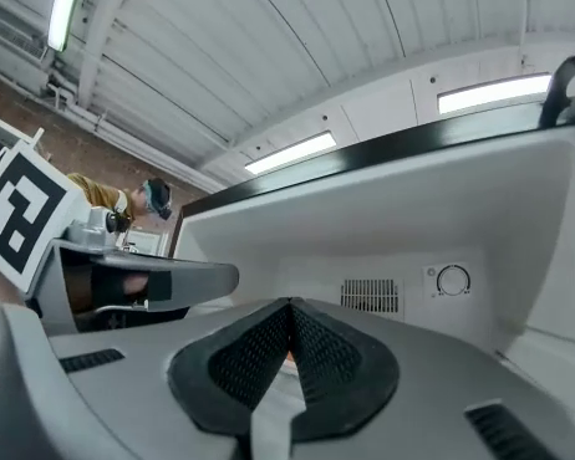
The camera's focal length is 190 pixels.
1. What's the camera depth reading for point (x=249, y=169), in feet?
7.6 feet.
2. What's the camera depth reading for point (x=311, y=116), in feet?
5.3 feet.
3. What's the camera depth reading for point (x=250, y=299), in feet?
1.0 feet.
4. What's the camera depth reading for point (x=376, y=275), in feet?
0.9 feet.
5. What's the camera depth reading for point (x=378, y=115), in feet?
5.5 feet.
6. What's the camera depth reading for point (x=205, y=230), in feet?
0.8 feet.
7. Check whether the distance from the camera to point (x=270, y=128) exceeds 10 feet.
No.
